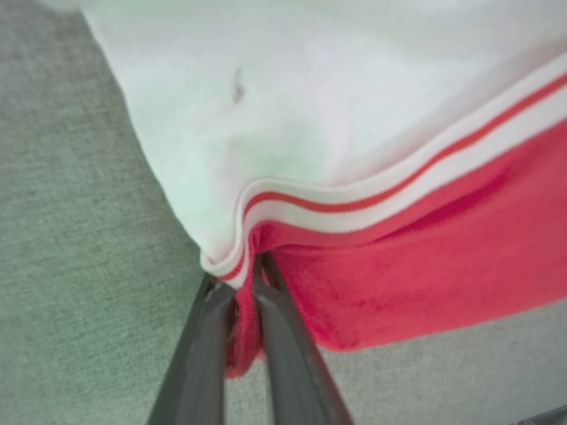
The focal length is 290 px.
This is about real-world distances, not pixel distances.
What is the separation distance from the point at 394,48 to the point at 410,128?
19 millimetres

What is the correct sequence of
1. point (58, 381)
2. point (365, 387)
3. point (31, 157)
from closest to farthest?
point (31, 157) → point (58, 381) → point (365, 387)

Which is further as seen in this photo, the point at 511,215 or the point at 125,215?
the point at 511,215

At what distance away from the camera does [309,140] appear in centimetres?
6.7

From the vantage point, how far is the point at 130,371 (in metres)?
0.08

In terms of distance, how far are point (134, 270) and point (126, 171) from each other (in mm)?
27

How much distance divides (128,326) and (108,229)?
0.03 m

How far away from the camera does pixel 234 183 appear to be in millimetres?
65

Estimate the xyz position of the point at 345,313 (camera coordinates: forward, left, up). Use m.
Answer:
(0.095, -0.019, -0.032)

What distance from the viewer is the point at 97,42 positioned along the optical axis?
0.05 metres

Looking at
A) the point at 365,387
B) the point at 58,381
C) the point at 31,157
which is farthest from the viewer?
the point at 365,387

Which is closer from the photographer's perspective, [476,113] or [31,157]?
[31,157]

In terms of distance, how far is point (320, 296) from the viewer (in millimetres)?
90

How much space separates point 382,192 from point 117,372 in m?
0.09

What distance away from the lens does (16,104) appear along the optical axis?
1.98 inches

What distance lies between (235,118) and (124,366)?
79mm

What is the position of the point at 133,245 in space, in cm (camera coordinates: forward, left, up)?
(6.9, 3.8, -0.8)

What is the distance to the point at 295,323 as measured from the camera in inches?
2.48

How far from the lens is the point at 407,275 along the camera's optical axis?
0.303ft

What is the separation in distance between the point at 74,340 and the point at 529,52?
141mm

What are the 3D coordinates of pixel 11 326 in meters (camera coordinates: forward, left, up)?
(0.064, 0.069, -0.029)

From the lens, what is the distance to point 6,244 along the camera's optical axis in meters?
0.06

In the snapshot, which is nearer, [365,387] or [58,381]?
[58,381]
